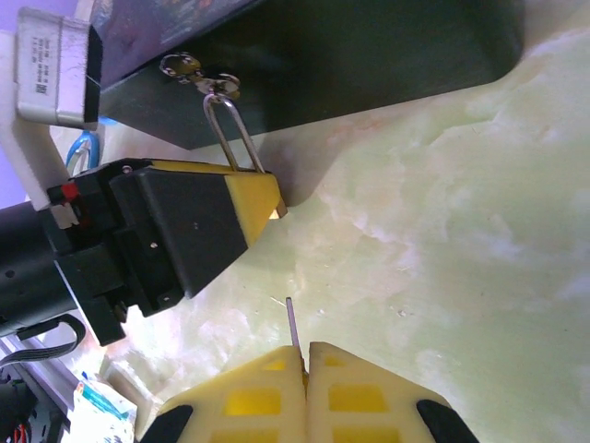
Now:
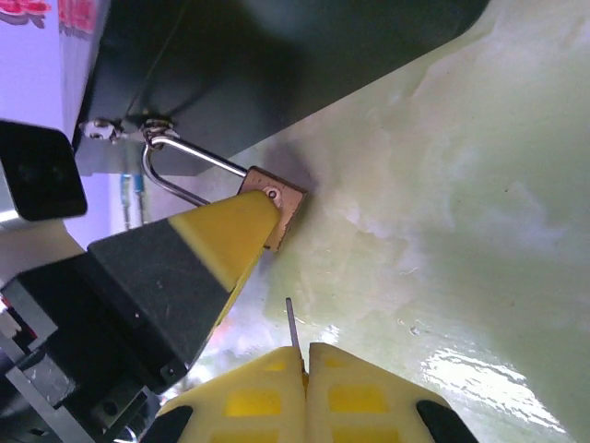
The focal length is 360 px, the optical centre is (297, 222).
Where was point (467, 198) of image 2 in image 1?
[460, 221]
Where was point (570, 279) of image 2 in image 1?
[522, 278]
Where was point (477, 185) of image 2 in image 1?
[468, 213]
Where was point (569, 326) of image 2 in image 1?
[517, 308]
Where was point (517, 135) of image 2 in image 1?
[501, 185]
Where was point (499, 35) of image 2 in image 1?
[498, 122]
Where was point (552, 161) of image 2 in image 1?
[521, 205]
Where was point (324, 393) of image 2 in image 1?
on the gripper
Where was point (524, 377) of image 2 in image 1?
[482, 344]
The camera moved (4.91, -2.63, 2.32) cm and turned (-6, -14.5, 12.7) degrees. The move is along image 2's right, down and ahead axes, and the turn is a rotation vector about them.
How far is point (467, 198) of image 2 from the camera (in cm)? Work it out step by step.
Match in image 1: (460, 221)
Lens distortion: small
With the camera's turn undone = (460, 221) rotated by (6, 14.5, -12.7) degrees = (579, 126)
Disparity in x = 579 - 467 = 112 px
Pixels from centre = 579 - 297 = 282 px
Depth = (focal length * move right - pixels from centre * move ahead) / disparity = (360 * 4.91 - 282 * 2.32) / 112 = (1767.6 - 654.24) / 112 = 1113.36 / 112 = 9.9 cm
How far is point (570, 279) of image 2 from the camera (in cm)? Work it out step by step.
Match in image 1: (522, 278)
Lens distortion: small
With the camera's turn undone = (522, 278) rotated by (6, 14.5, -12.7) degrees = (679, 175)
Disparity in x = 679 - 570 = 109 px
Pixels from centre = 679 - 297 = 382 px
Depth = (focal length * move right - pixels from centre * move ahead) / disparity = (360 * 4.91 - 382 * 2.32) / 109 = (1767.6 - 886.24) / 109 = 881.36 / 109 = 8.1 cm
